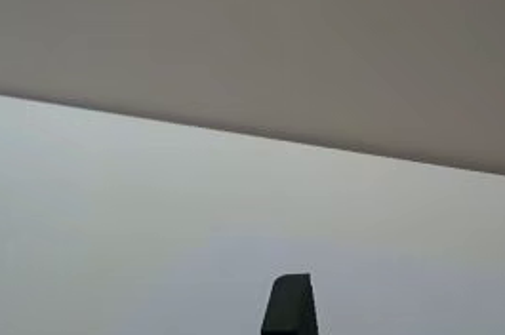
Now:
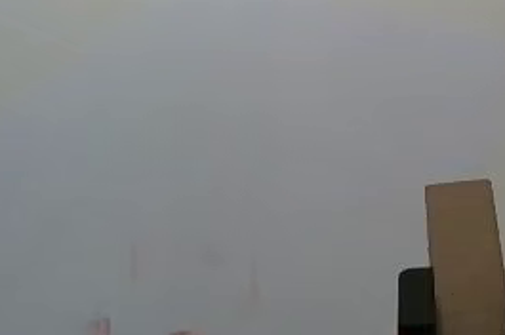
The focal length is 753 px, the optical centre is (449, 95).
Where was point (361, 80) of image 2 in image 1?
[378, 324]
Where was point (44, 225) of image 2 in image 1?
out of view
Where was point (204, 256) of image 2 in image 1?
out of view
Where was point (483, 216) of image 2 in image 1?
out of view
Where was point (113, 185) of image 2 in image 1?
out of view
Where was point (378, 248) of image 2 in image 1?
out of view
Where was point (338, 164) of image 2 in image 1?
out of view
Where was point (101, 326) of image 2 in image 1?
out of view
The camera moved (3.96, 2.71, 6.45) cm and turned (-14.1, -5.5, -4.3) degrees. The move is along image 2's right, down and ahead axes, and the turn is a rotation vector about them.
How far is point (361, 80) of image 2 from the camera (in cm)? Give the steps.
Same point in image 1: (378, 324)
Lens distortion: small
With the camera's turn undone = (378, 324) rotated by (14.1, 5.5, 4.3) degrees = (443, 128)
Parallax in x = 443 - 361 = 82 px
Pixels from centre = 443 - 449 = -6 px
Depth = (focal length * move right - pixels from centre * move ahead) / parallax = (753 * 3.96 - (-6) * 6.45) / 82 = (2981.88 - (-38.7)) / 82 = 3020.58 / 82 = 36.8 cm
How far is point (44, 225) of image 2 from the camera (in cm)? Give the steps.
Same point in image 1: out of view, so can't triangulate
Depth by eye ≈ 28.1 cm
